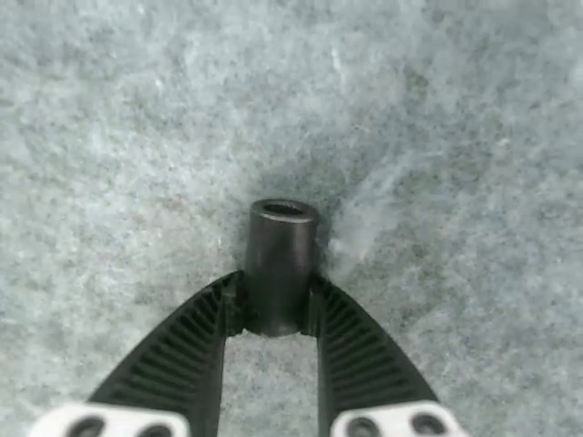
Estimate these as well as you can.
| pixel (205, 423) depth | 80 mm |
| pixel (282, 166) camera depth | 116 mm |
| depth of pixel (312, 274) | 119 mm |
| sensor-to-pixel (47, 324) distance | 126 mm |
| pixel (35, 86) depth | 110 mm |
